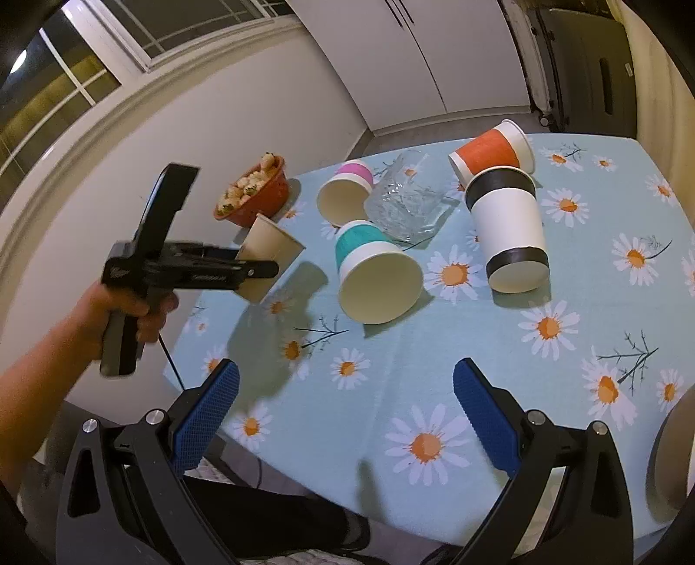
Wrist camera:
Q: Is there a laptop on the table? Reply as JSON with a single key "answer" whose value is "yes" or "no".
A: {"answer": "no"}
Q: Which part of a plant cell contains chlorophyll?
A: The chloroplasts
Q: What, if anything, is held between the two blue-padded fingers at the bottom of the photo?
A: Nothing
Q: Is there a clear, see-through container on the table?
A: Yes, there is.
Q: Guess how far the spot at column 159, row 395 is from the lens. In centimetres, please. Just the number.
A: 60.8
